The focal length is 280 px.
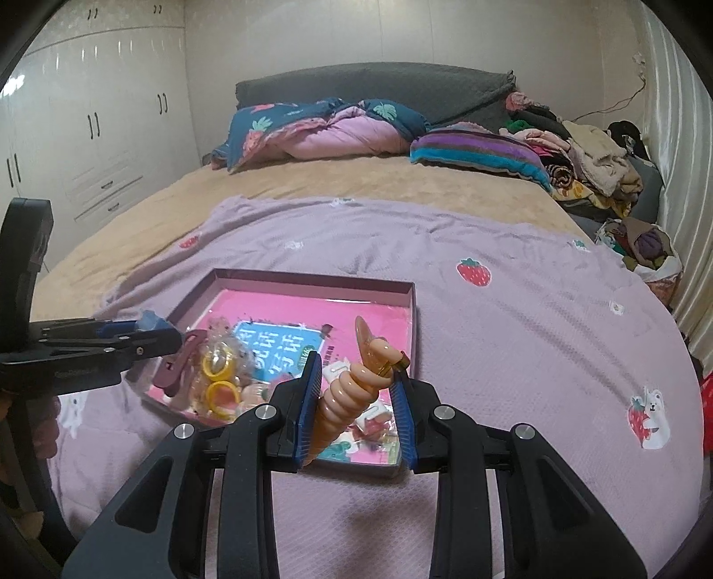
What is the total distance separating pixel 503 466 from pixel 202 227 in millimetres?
690

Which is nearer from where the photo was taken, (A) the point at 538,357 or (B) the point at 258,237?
(A) the point at 538,357

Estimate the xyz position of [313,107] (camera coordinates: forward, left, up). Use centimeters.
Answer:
(111.8, 20.3, 91.6)

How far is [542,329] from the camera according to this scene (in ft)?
0.973

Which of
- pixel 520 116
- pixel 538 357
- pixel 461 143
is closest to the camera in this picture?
pixel 538 357

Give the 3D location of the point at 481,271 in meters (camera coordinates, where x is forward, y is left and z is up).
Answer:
(0.406, -0.206, 0.033)

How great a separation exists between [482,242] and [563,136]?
4.782 ft

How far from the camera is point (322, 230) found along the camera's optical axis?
53.0 centimetres

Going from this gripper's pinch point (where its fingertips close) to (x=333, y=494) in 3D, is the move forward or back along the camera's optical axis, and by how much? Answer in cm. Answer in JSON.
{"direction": "forward", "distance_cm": 5.0}

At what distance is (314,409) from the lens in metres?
0.093

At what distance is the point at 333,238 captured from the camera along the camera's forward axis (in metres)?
0.503

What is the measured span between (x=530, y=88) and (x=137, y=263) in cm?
239.8

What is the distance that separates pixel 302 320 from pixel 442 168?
0.936 metres

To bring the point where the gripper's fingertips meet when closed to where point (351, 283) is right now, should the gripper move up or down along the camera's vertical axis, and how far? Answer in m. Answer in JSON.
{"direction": "up", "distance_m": 0.049}

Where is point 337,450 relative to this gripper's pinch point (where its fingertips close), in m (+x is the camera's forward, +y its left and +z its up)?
(0.082, 0.016, -0.101)

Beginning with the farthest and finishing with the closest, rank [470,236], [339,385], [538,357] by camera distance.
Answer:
[470,236] → [538,357] → [339,385]

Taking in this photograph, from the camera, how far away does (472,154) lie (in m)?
0.934

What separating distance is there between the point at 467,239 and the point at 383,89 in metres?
1.699

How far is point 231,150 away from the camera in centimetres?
117.0

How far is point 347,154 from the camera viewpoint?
117.2 cm

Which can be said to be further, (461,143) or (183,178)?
(183,178)

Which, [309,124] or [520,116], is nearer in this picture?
[309,124]

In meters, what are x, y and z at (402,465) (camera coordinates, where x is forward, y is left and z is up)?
(0.196, -0.041, -0.146)

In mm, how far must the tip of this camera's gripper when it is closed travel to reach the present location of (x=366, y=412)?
92

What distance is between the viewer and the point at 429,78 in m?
1.431

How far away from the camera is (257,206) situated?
64.2cm

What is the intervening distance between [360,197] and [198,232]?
42.2cm
